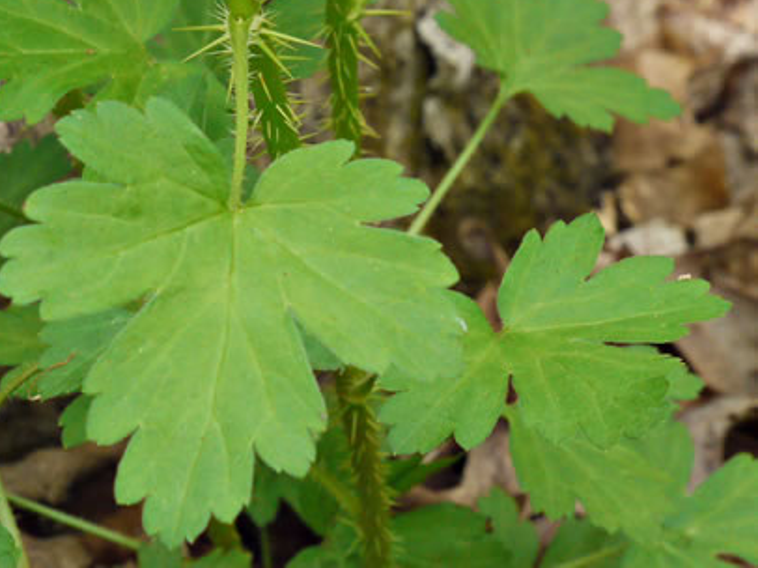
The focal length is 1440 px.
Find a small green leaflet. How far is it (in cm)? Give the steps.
Location: (224, 298)
Edges: (0, 245), (456, 357)
Span in the image = √((456 - 0)² + (357 - 245)²) = 470 px
Real span ≈ 5.6 cm
Distance from the camera = focal length × real span / span in the image = 1440 × 5.6 / 470 = 17.2 cm
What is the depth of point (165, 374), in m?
0.171
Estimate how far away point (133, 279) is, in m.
0.171
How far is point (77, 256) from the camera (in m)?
0.170
